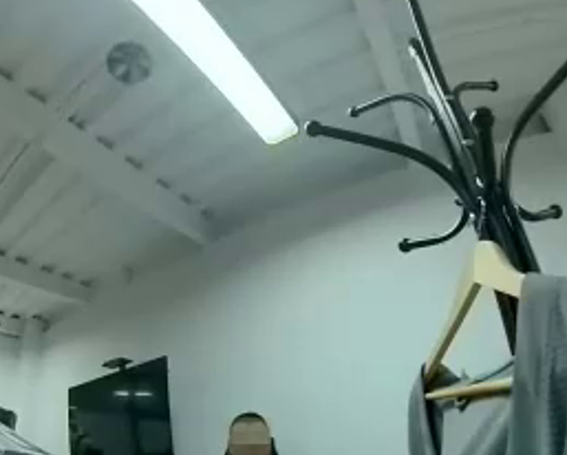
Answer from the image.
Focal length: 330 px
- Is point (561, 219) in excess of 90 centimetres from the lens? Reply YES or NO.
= YES
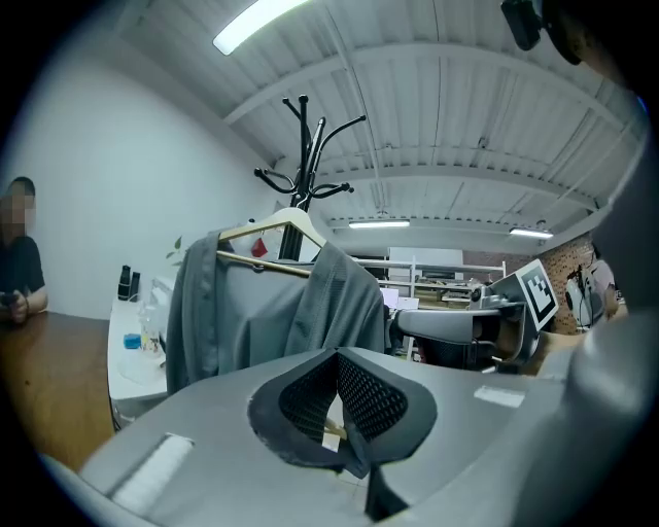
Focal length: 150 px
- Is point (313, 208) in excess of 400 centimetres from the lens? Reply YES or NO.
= NO
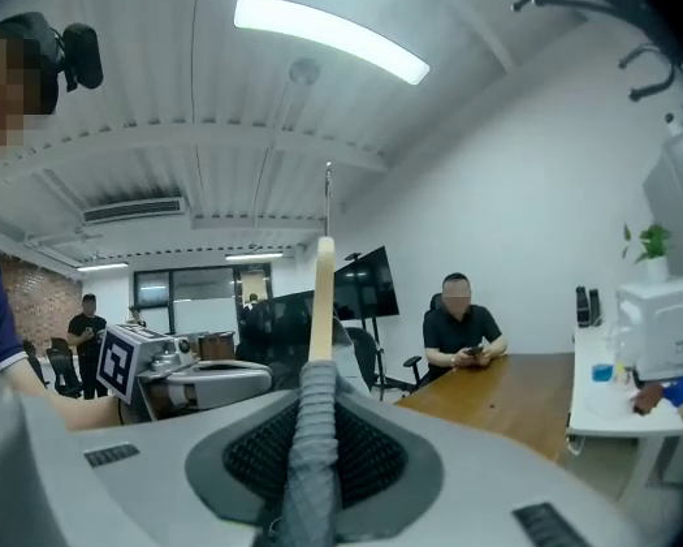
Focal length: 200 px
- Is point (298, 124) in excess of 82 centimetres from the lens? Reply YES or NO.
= YES
